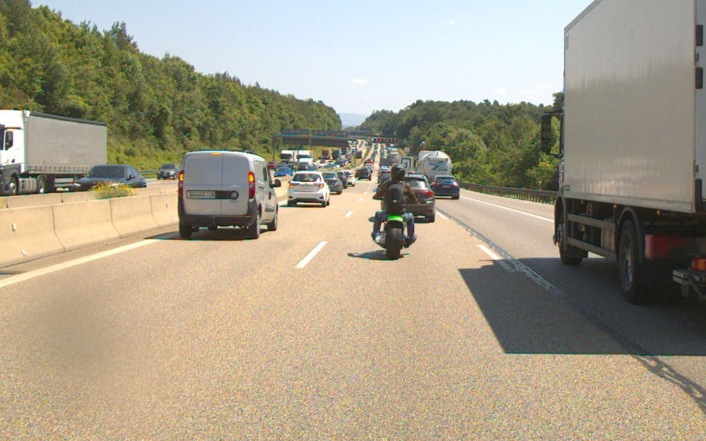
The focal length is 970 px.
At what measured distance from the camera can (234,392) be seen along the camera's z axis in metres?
6.87

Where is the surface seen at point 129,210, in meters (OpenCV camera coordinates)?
(-5.09, -0.23, 22.61)

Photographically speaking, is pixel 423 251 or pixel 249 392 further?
pixel 423 251

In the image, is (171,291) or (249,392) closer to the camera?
(249,392)

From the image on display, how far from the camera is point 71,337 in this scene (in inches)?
361

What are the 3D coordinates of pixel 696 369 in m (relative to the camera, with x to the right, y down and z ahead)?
(2.77, 1.15, 7.68)

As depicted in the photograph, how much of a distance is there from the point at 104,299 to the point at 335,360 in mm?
4724

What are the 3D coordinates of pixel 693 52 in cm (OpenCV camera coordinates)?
(325, -152, 894)

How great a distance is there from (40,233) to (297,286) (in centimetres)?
601

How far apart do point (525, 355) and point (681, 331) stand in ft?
7.22

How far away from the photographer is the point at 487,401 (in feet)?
21.3

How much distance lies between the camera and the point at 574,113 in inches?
612

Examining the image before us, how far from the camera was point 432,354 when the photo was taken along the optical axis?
27.4 ft

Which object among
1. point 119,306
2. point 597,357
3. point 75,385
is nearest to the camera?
point 75,385

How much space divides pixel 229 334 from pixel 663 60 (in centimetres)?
523

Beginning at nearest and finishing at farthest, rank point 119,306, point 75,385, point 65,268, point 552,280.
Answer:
point 75,385 → point 119,306 → point 552,280 → point 65,268

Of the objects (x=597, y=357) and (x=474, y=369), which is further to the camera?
(x=597, y=357)

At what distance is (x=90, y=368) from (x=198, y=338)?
4.82 feet

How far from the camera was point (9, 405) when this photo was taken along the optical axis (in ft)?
21.5

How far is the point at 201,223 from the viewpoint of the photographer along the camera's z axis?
68.2 ft

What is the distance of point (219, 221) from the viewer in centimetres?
2077

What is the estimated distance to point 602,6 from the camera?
13227 millimetres

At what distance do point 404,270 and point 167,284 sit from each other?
401cm
